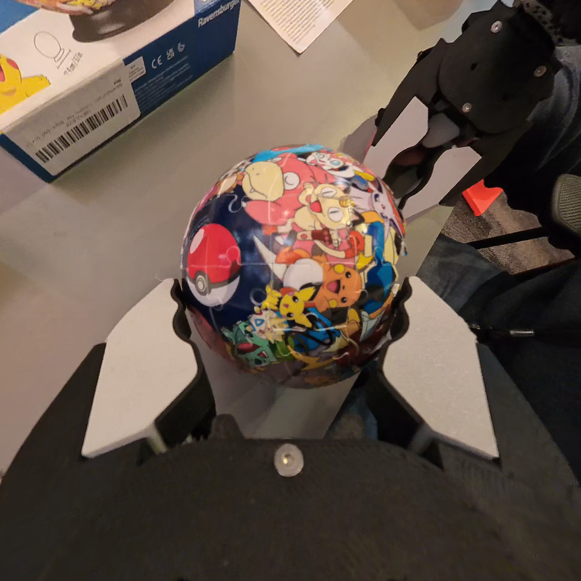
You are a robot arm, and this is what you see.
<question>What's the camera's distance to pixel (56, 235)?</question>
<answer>0.167 m</answer>
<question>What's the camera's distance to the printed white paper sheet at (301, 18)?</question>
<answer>0.246 m</answer>
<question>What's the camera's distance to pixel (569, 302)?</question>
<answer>0.213 m</answer>
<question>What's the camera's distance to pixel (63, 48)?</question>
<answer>0.135 m</answer>
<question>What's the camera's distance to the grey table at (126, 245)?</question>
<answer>0.180 m</answer>
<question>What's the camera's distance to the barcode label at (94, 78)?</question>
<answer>0.141 m</answer>
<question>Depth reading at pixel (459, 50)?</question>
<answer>0.162 m</answer>
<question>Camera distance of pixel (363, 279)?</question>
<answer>0.094 m</answer>
